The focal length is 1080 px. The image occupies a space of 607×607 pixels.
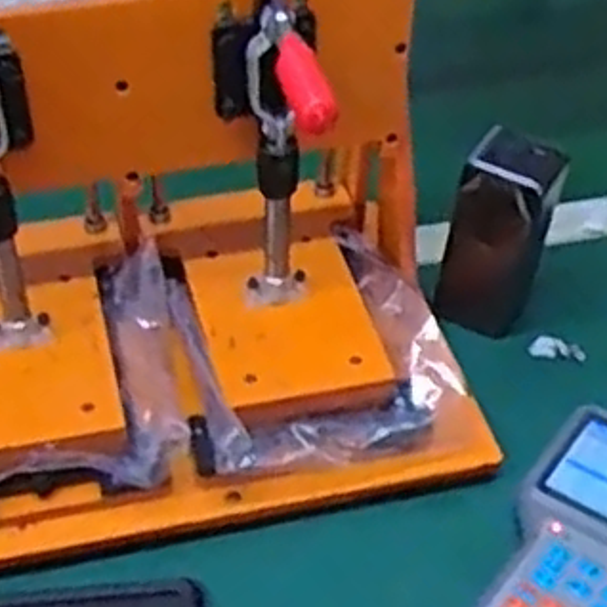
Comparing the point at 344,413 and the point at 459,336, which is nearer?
the point at 344,413

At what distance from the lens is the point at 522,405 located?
73.2 cm

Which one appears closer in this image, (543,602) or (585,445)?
(543,602)

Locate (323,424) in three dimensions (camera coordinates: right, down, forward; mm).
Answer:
(12, 73, 647)

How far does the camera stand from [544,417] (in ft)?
2.379

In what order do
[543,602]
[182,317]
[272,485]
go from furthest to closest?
1. [182,317]
2. [272,485]
3. [543,602]

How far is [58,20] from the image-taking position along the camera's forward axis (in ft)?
1.849

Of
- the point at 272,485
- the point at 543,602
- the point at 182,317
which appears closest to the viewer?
the point at 543,602

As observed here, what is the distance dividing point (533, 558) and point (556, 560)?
0.044 feet

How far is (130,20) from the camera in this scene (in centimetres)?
57.9

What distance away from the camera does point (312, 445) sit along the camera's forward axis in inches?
24.74

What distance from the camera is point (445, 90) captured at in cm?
96.7

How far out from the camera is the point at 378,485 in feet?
2.127

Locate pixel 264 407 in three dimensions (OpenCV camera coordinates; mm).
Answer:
(-23, 62, 640)

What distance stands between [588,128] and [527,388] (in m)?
0.312

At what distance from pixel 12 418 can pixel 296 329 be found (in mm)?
180

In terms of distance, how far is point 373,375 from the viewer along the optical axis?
65.6 cm

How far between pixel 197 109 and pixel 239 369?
0.506ft

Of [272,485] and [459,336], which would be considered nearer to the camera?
[272,485]

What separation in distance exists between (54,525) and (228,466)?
106 millimetres

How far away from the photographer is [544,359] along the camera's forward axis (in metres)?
0.751

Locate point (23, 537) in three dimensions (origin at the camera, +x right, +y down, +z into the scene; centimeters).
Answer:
(-16.0, 13.3, 60.4)

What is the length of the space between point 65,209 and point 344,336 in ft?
0.710
